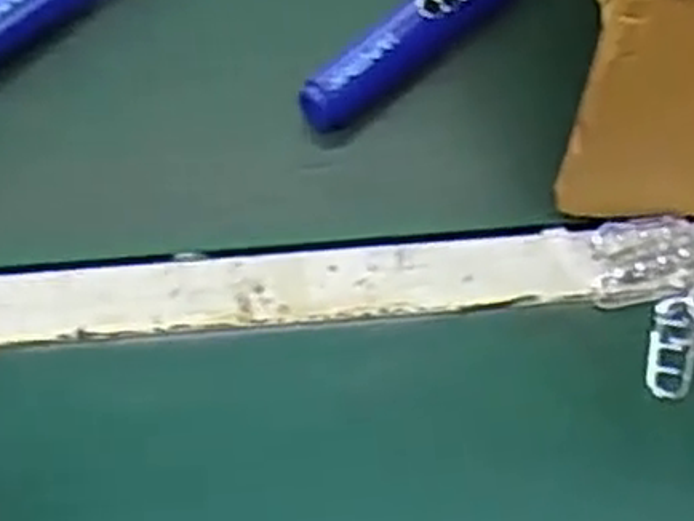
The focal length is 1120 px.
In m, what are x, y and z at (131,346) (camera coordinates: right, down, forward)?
(-0.106, 0.042, 0.559)

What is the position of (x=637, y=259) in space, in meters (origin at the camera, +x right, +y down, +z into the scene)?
(0.155, -0.001, 0.589)

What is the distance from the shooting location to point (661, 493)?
552 mm

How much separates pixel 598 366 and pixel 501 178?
0.900 ft

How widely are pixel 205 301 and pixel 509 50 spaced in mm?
300

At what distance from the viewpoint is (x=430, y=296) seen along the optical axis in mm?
585

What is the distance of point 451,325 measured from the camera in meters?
0.58

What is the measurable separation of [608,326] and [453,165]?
26.4 cm

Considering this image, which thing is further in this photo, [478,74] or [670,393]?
[478,74]

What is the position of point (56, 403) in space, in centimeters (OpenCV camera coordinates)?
(-14.0, 7.0, 55.0)

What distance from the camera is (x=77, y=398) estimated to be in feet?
1.81

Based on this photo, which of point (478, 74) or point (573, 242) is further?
point (478, 74)

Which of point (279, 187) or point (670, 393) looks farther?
point (279, 187)

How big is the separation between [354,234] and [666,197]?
30.1 centimetres

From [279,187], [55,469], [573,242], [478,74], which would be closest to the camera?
[55,469]

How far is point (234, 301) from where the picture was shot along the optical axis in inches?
23.03

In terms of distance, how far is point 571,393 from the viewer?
22.37 inches

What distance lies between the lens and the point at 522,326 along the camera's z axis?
57.8 centimetres

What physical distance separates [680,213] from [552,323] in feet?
0.32

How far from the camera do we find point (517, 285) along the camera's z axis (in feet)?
1.92

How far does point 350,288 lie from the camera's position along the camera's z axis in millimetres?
589

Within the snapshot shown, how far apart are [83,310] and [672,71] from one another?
1.034 ft

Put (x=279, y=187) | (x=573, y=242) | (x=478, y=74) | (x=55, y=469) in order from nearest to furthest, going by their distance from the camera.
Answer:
(x=55, y=469)
(x=573, y=242)
(x=478, y=74)
(x=279, y=187)
